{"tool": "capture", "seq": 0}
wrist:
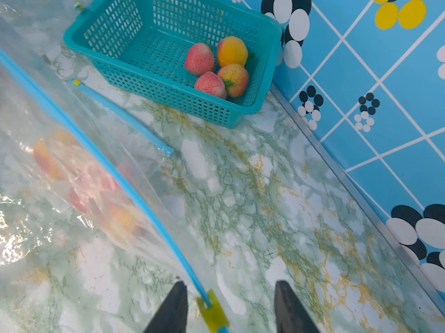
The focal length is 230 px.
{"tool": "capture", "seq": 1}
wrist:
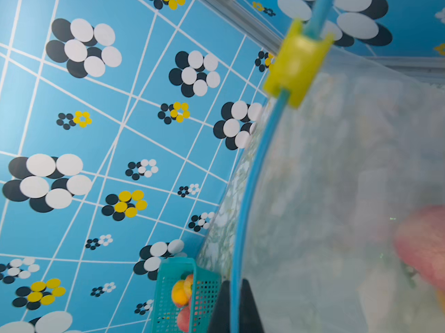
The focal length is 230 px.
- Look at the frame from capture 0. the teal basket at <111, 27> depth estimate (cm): 47.1
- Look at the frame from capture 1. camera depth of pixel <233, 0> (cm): 56.0
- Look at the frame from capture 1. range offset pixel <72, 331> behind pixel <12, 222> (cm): 16.9
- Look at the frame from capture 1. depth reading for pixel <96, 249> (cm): 67.7
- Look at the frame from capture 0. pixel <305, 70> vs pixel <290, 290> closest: pixel <290, 290>
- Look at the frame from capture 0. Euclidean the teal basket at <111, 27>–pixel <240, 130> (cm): 33.0
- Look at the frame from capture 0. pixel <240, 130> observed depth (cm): 49.4
